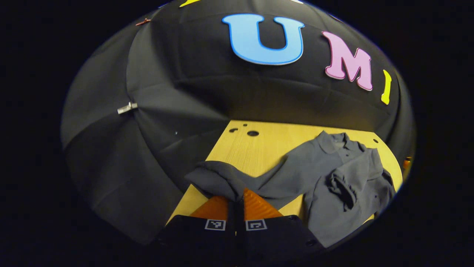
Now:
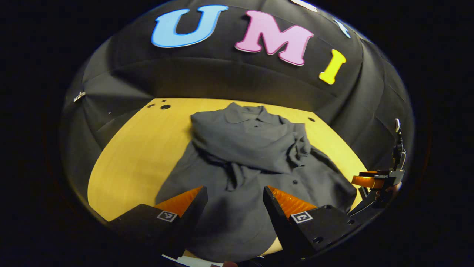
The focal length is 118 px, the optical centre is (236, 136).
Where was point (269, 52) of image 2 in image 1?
[351, 79]
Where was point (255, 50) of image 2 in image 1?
[341, 76]
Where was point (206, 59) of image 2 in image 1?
[299, 83]
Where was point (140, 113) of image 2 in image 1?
[225, 139]
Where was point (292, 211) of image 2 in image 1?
on the gripper
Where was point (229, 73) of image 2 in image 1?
[318, 99]
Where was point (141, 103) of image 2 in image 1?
[214, 125]
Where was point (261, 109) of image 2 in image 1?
[343, 136]
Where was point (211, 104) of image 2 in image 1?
[301, 130]
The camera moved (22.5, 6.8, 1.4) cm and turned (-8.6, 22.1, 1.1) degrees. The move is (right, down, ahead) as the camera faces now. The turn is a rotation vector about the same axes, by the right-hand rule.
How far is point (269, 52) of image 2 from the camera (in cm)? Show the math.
In image 1: (351, 79)
Lens distortion: too large to triangulate
Estimated depth ≈ 39.7 cm
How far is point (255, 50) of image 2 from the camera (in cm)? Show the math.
In image 1: (341, 76)
Lens distortion: too large to triangulate
Estimated depth ≈ 38.6 cm
